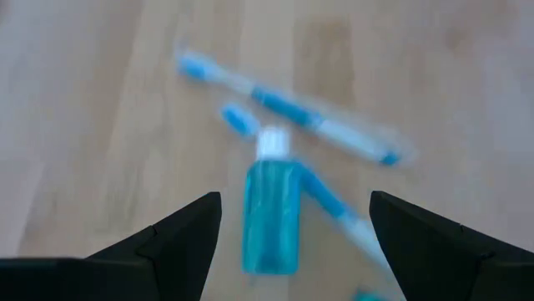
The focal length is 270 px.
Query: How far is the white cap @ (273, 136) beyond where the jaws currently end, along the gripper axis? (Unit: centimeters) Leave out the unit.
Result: 9.2
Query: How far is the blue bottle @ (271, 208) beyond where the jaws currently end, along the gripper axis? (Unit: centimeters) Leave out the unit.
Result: 4.9
